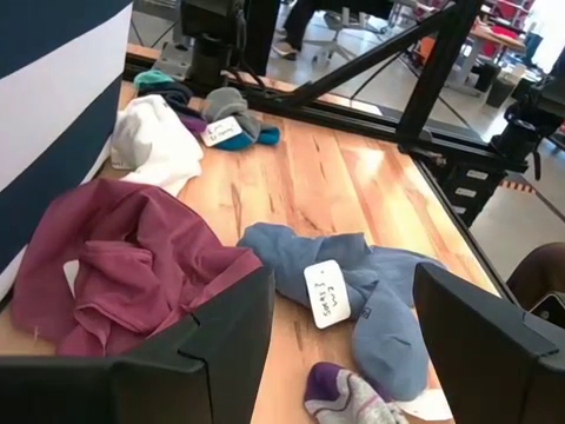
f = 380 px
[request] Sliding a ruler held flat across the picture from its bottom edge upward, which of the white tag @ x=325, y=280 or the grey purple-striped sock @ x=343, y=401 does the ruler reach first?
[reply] The grey purple-striped sock
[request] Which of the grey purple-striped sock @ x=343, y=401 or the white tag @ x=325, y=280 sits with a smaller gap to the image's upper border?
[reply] The white tag
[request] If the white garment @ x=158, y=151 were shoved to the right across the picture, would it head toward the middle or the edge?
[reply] The middle
